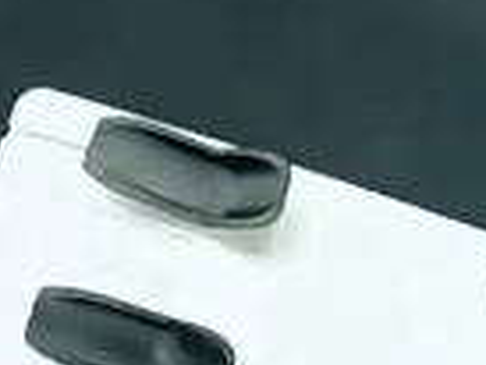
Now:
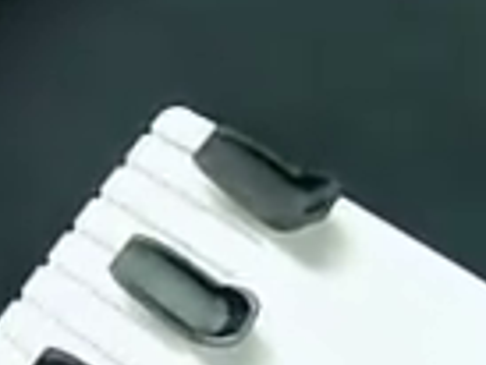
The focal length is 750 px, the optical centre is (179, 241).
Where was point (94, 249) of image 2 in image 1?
out of view
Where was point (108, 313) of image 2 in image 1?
out of view
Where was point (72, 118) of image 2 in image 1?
out of view
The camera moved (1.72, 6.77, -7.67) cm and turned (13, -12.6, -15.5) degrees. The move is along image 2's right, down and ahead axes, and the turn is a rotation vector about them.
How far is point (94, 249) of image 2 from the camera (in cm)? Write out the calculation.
In image 1: out of view, so can't triangulate
Estimated depth ≈ 34.2 cm
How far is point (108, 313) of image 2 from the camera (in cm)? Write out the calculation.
In image 1: out of view, so can't triangulate
Estimated depth ≈ 33.0 cm
